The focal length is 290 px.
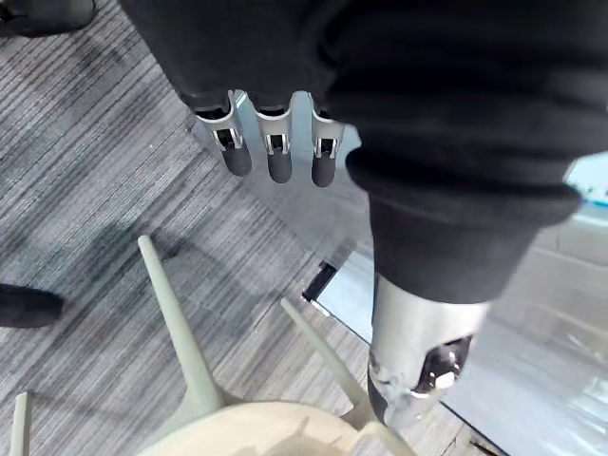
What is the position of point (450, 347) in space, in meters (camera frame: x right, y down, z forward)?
(0.042, 0.033, 0.086)

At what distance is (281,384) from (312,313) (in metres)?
0.256

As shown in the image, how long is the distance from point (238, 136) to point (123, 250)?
0.523 meters

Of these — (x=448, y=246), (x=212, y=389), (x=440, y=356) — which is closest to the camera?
(x=448, y=246)

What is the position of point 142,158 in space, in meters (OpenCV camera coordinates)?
(-0.300, -0.140, 0.511)

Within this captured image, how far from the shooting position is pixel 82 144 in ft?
1.529

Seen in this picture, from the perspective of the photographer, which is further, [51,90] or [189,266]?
[189,266]

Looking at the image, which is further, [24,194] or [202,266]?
[202,266]

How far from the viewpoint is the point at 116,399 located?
24.13 inches

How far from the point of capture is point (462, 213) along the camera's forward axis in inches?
2.13

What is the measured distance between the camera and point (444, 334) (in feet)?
0.275

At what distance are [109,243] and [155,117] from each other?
243 mm

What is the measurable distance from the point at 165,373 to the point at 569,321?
731mm

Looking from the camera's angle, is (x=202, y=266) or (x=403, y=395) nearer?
(x=403, y=395)

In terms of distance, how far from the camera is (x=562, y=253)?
0.136m

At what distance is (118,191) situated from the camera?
0.509m

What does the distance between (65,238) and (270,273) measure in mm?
406

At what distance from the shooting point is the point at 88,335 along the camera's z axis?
21.69 inches

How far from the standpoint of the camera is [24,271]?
0.474 meters

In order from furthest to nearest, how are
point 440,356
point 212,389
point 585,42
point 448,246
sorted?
point 212,389, point 440,356, point 448,246, point 585,42

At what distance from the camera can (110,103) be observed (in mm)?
468

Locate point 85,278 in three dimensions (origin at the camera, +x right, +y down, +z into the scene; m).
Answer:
(-0.410, 0.077, 0.525)

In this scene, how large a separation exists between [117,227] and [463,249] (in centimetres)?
60.3
